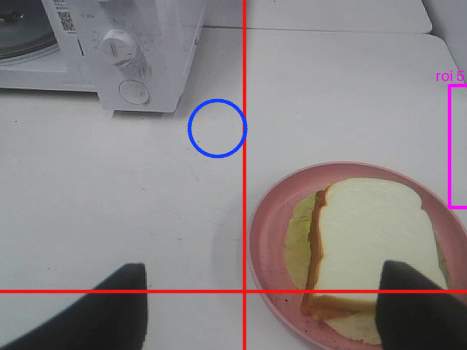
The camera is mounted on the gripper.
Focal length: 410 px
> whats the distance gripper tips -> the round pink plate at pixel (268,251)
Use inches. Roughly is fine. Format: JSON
{"value_in": 11}
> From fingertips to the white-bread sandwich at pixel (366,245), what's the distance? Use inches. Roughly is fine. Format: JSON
{"value_in": 10}
